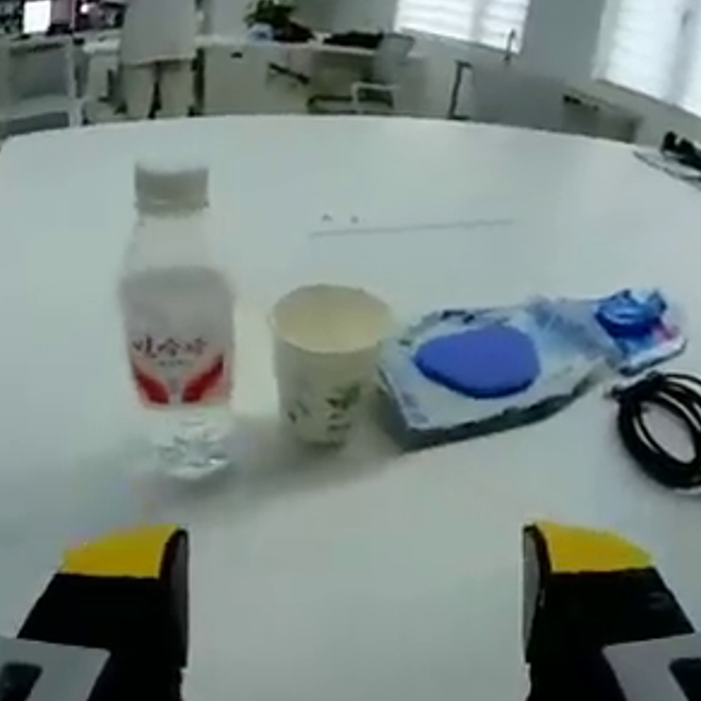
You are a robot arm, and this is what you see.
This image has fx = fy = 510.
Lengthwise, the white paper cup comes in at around 97 millimetres.
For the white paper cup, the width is 55 millimetres.
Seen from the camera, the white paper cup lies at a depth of 283 millimetres.
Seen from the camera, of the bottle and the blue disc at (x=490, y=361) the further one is the blue disc.
